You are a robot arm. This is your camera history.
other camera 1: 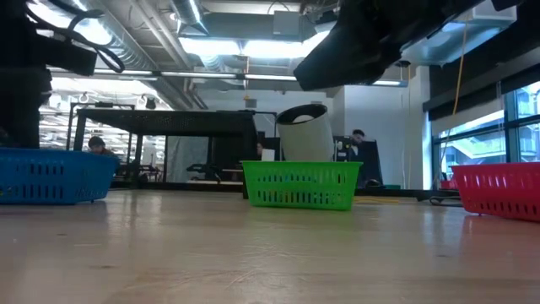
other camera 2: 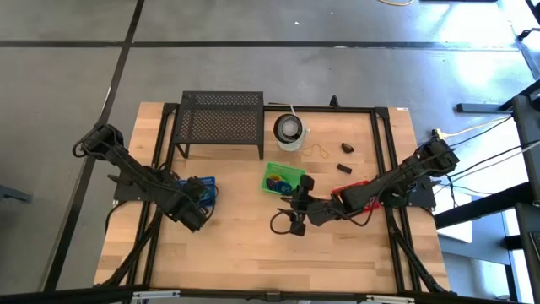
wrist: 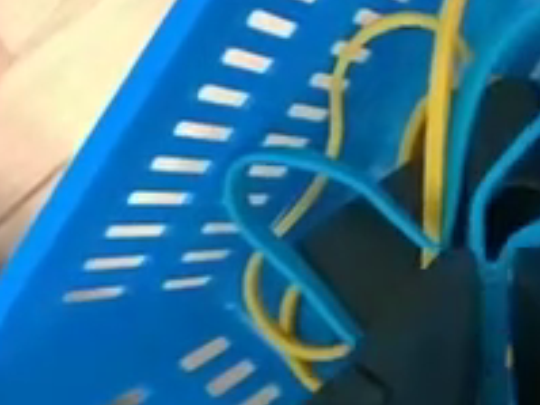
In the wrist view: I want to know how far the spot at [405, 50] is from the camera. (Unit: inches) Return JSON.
{"result_in": 6}

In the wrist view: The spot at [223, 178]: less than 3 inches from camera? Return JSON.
{"result": false}

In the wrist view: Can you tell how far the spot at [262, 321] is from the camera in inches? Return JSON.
{"result_in": 7}

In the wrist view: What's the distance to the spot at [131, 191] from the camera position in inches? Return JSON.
{"result_in": 6}

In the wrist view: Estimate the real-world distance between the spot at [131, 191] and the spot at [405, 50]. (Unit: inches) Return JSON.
{"result_in": 2}

